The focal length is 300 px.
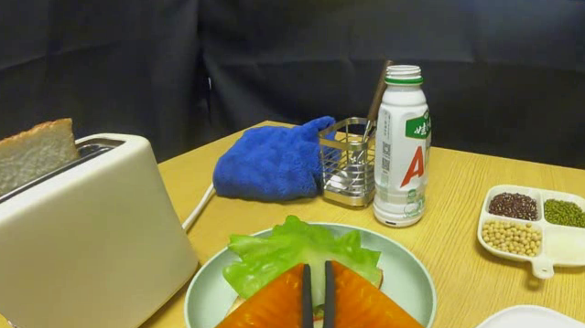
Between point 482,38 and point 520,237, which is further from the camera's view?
point 482,38

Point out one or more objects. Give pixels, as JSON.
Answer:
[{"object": "shiny wire-metal caddy", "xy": [348, 162]}]

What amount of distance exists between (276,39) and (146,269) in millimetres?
720

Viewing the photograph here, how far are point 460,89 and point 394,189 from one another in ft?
1.184

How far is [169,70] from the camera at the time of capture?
2.910ft

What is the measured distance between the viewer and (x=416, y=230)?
0.311 meters

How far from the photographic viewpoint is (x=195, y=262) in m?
0.280

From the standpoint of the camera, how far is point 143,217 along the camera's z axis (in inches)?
8.60

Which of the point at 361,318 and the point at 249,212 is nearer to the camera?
the point at 361,318

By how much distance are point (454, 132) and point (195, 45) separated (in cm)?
87.1

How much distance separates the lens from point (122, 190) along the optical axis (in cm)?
19.8

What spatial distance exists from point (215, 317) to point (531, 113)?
61.9 cm

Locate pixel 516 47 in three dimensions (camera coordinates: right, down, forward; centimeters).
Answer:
(41.2, -24.4, 39.9)

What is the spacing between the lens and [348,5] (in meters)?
0.586

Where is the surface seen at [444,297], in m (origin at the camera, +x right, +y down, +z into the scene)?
(0.128, 0.137, 0.212)

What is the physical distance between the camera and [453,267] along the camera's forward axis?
0.244 meters

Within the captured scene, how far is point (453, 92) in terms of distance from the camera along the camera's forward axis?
52.2cm

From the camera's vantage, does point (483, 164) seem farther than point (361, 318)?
Yes
